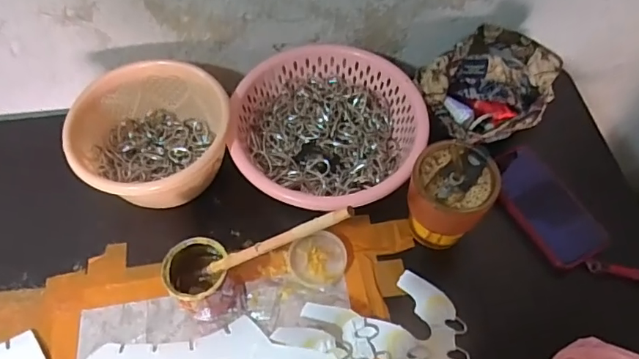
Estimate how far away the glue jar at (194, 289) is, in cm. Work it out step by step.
Edges: (181, 241), (218, 318)
True span ~ 8.7 cm
Span in pixels = sqrt((218 - 181)**2 + (318 - 241)**2) = 85 px
Focal length ~ 500 px
Depth = focal length * true span / span in pixels = 500 * 8.7 / 85 = 51.2 cm
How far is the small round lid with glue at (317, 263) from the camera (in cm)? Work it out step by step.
Edges: (287, 258), (347, 258)
True span ~ 6.7 cm
Span in pixels = 347 - 287 = 60 px
Depth = focal length * true span / span in pixels = 500 * 6.7 / 60 = 55.8 cm
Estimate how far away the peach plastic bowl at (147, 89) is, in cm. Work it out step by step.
Edges: (61, 135), (226, 134)
True span ~ 18.5 cm
Span in pixels = sqrt((226 - 61)**2 + (135 - 134)**2) = 165 px
Depth = focal length * true span / span in pixels = 500 * 18.5 / 165 = 56.1 cm
